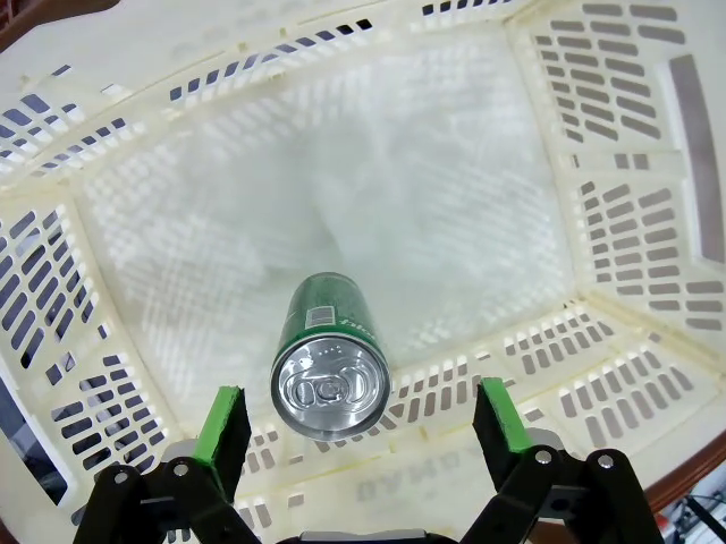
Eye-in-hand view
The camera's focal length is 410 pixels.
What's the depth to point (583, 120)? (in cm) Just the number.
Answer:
23.2
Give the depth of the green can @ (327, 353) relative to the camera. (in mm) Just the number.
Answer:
164
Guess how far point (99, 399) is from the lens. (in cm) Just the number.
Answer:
22.2
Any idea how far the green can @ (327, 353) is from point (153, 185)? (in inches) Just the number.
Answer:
7.5
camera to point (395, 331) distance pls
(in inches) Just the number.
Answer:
12.1
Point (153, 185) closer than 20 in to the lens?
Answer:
Yes.
